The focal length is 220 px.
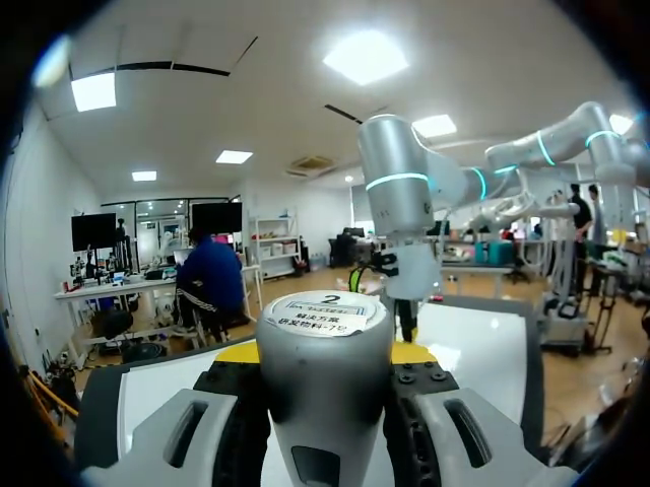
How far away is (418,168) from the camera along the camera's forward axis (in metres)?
0.271

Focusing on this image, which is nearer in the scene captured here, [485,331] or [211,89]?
[485,331]

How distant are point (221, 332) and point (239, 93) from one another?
2493mm

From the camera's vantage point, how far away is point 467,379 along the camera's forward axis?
27.3cm

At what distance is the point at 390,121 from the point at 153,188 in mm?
6093

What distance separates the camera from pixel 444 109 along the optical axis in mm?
2142

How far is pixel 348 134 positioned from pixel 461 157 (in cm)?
253.2

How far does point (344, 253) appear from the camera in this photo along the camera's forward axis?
19.100ft

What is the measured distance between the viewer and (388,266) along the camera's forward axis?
28.5 cm

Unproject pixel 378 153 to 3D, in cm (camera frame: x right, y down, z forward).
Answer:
(6.8, -13.9, 27.9)

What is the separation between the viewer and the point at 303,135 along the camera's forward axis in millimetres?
3063

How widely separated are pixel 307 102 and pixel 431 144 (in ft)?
8.098

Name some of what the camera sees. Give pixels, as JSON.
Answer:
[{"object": "probe", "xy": [323, 318]}]

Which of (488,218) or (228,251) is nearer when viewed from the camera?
(488,218)

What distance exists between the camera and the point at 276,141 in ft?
10.437

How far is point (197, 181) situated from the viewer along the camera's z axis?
4.367m

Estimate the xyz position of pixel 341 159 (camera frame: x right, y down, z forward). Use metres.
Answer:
(0.245, -1.970, 4.329)

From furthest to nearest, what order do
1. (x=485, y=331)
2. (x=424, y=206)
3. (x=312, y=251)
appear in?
(x=312, y=251)
(x=485, y=331)
(x=424, y=206)
